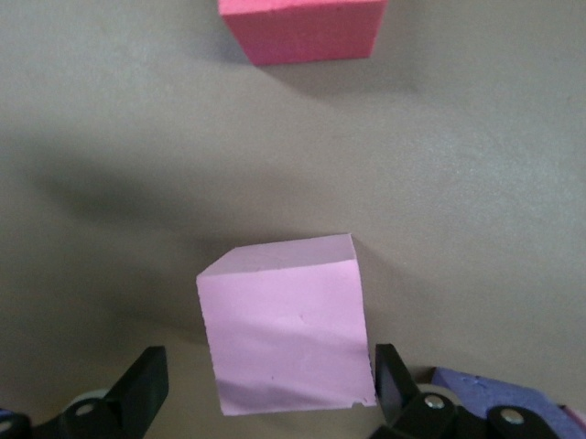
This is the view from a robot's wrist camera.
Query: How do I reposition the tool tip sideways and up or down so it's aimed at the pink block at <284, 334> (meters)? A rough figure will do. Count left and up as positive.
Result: [-0.01, 0.02]
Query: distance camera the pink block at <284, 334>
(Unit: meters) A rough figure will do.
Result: 0.13
